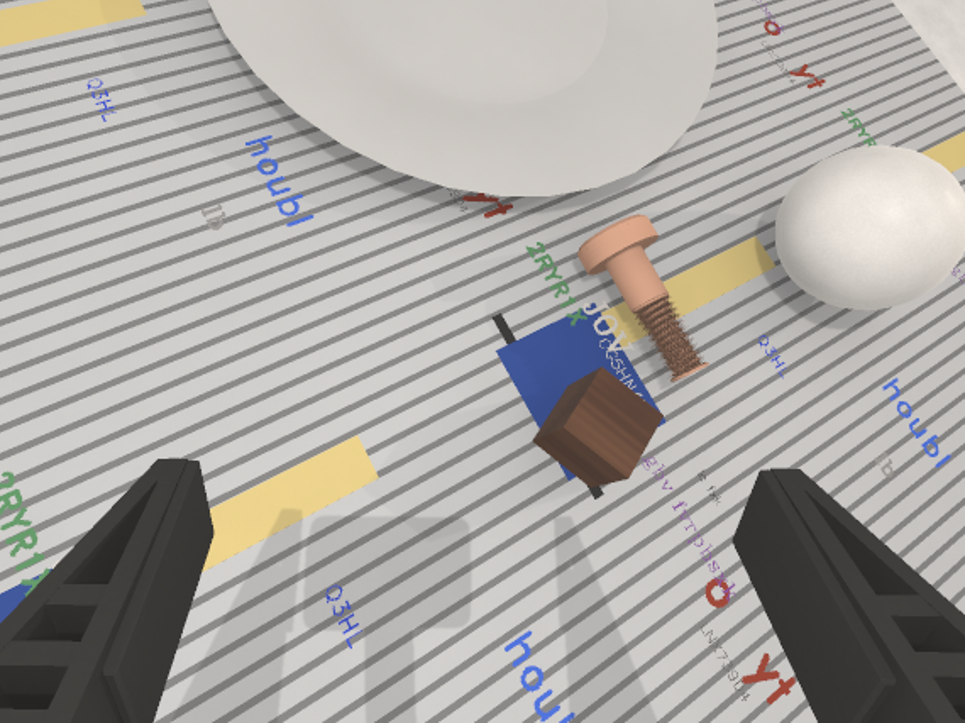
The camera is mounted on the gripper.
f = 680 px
gripper has to go right for the block? Write 1 for yes and 0 for no.
1

The plate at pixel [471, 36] — how far ahead of the fingertips along the approach axis, in mm?
250 mm

Is the ball less than 90 mm from the gripper's fingertips? Write 1 for yes and 0 for no.
0

am I lined up on the plate to within 16 mm
Write 1 for yes and 0 for no.
0

Please say if the bolt is on the left or right of the tool.
Right

